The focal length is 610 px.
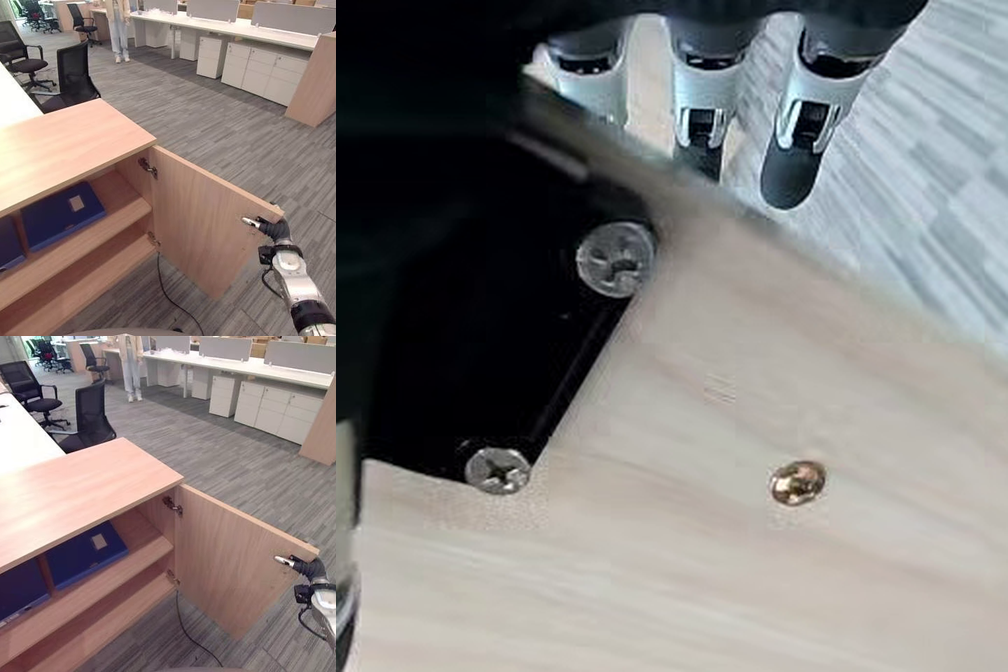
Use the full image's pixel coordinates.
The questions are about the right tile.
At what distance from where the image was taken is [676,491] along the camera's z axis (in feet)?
0.376

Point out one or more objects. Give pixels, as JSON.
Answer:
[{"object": "black latch plate", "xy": [502, 359]}]

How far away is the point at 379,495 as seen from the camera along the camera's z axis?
0.098m

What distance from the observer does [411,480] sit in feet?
0.322

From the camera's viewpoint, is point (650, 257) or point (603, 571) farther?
point (603, 571)

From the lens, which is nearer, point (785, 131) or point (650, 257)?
point (650, 257)

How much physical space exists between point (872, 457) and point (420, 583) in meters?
0.087

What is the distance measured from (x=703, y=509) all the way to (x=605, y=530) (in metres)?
0.019

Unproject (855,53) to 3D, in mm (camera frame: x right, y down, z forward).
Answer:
(30, -47, 108)

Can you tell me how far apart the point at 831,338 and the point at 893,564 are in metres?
0.061

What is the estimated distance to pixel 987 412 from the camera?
118 mm

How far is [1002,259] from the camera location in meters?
1.020

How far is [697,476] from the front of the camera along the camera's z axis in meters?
0.114

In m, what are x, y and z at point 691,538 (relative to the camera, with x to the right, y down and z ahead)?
(0.003, 0.040, 0.122)

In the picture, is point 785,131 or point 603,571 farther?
point 785,131

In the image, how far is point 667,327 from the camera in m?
0.097

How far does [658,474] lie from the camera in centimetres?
11.1

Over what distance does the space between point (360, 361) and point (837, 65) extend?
0.096 meters
